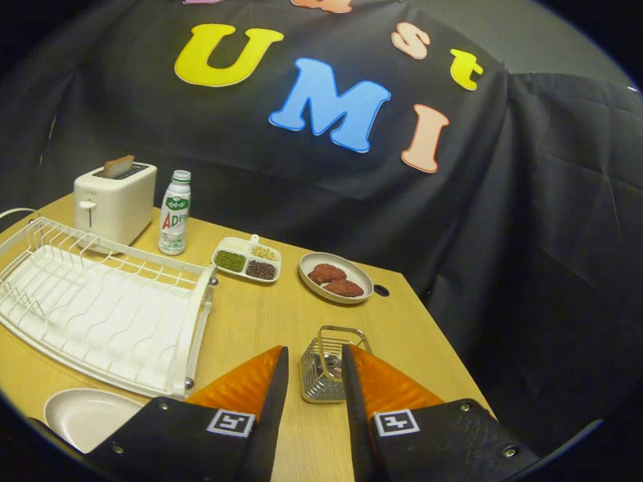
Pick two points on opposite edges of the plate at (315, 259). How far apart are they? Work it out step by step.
Physical span ~ 19.9 cm
Opposite edges: (298, 264), (372, 293)
Span in pixels = sqrt((372 - 298)**2 + (293 - 264)**2) = 79 px
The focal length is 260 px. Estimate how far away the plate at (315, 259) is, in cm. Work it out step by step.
Depth = focal length * physical span / span in pixels = 260 * 19.9 / 79 = 65.5 cm
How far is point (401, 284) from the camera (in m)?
0.773
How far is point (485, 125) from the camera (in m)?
0.781
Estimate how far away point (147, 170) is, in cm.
45.4
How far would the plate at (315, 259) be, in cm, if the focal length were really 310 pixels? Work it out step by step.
Depth = focal length * physical span / span in pixels = 310 * 19.9 / 79 = 78.1 cm
